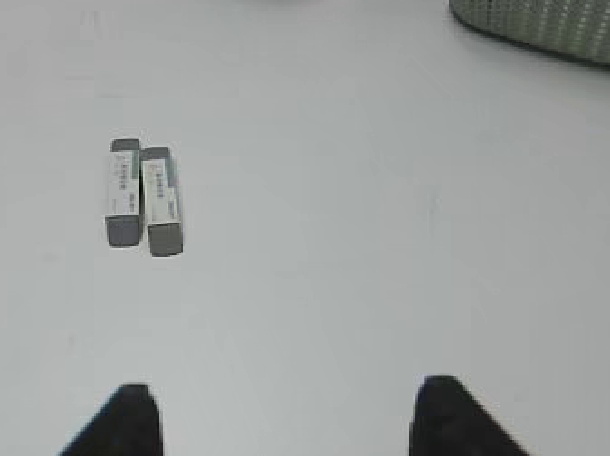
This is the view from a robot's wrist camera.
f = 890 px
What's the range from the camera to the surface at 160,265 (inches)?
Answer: 15.8 in
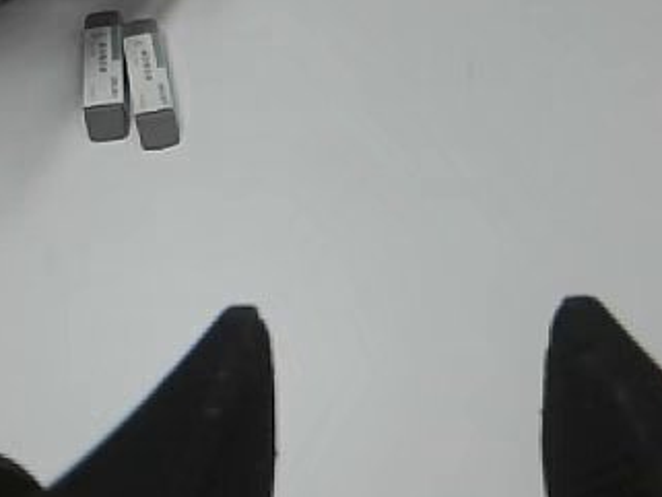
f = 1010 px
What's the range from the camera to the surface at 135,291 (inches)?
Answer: 14.4 in
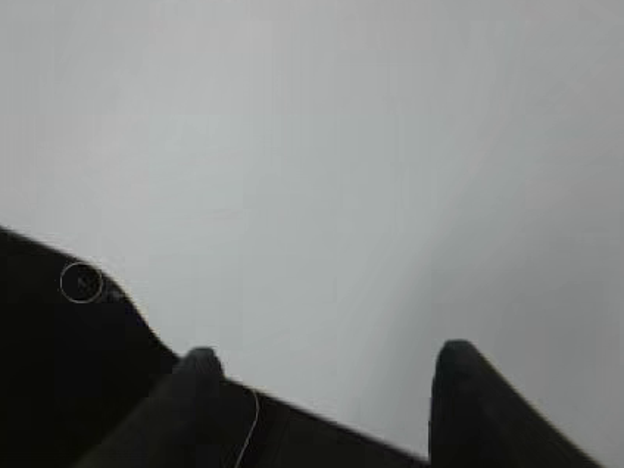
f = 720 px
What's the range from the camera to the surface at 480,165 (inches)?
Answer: 11.5 in
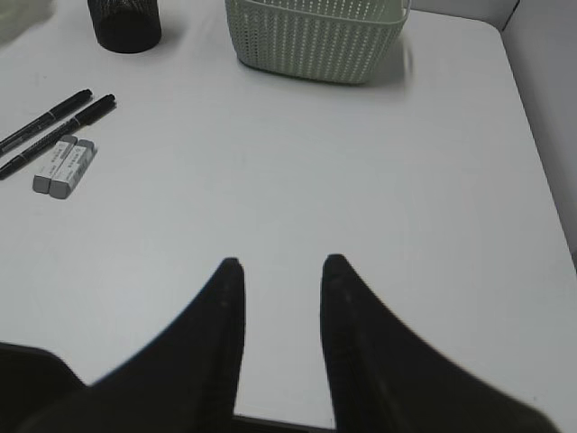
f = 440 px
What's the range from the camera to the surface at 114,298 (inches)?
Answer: 13.0 in
